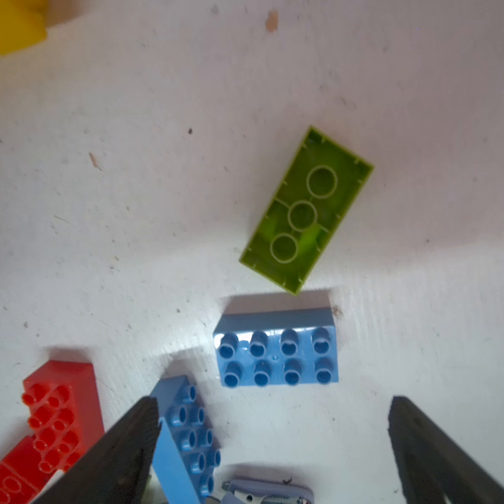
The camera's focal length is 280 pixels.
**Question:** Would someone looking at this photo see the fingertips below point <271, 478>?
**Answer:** No.

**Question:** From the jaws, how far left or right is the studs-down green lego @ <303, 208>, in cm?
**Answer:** Probably 1.6cm to the right.

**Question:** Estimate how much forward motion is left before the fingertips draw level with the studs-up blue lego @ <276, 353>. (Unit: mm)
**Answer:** 50mm or so.

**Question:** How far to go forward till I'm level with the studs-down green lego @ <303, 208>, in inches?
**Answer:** Close to 2.3in.

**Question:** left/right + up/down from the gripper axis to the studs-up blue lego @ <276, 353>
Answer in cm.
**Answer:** It's 0.4cm to the right and 2.6cm down in the gripper's frame.

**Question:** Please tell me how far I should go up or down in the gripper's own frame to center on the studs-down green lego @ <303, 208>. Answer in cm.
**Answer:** The gripper should go 4.6cm up.

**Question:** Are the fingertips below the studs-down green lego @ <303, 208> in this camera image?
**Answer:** Yes.

